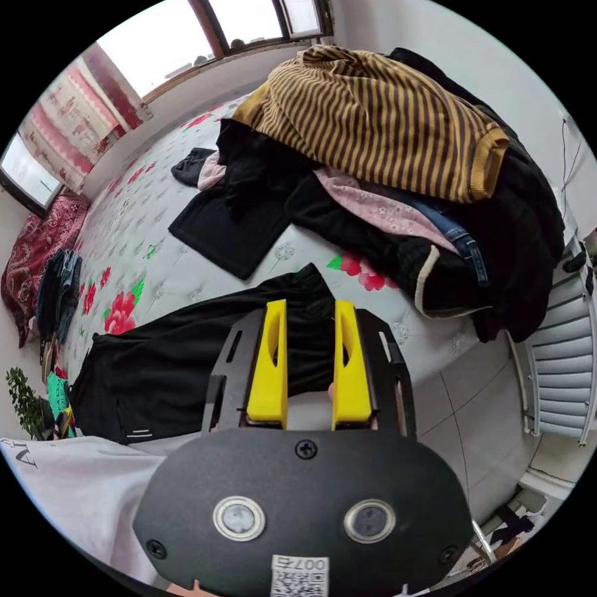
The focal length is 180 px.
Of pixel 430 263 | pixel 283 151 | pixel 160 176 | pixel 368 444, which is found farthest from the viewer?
pixel 160 176

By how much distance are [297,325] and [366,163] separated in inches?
10.79

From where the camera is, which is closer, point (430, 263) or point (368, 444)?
point (368, 444)

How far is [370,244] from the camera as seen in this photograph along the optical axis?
27.4 cm

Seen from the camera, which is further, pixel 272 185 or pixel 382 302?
pixel 272 185

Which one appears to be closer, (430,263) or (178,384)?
(430,263)

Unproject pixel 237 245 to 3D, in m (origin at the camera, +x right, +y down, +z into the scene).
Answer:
(-0.121, -0.105, 0.348)

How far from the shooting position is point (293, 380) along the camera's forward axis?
25.7 centimetres

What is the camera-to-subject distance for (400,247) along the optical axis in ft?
0.70

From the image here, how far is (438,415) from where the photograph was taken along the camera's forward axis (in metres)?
0.82

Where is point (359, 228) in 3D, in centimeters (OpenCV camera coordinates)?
(9.9, -11.5, 28.3)

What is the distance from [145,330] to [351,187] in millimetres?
485

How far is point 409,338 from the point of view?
0.24 meters

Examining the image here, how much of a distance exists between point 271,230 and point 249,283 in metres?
0.11

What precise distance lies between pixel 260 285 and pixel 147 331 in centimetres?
27.3

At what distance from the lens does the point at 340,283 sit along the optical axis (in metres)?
0.29

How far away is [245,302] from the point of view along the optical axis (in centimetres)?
28.9

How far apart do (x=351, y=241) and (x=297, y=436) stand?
290mm

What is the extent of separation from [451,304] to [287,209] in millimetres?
316

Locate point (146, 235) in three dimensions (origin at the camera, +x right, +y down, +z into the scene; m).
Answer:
(-0.476, -0.203, 0.445)

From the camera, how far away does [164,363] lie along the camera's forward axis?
11.25 inches

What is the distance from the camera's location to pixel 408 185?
0.21 meters

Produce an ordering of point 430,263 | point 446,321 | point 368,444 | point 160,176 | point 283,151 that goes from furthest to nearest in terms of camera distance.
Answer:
point 160,176 → point 283,151 → point 446,321 → point 430,263 → point 368,444
